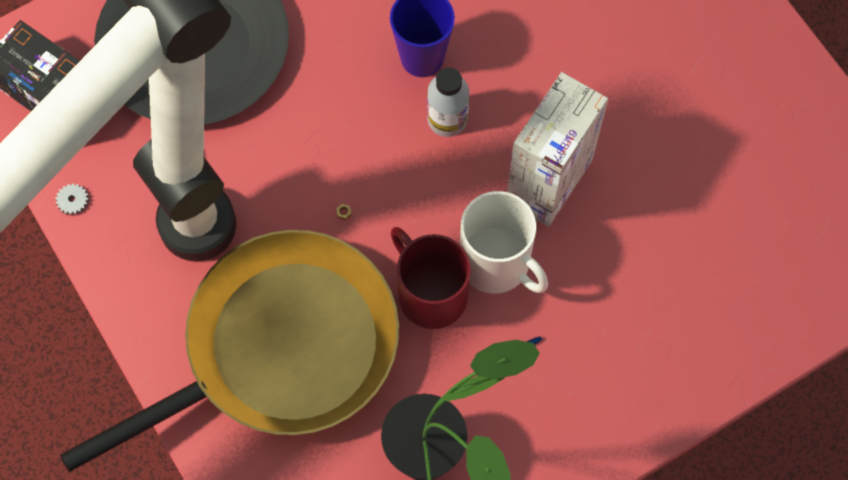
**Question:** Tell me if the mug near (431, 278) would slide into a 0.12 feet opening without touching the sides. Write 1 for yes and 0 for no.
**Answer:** 0

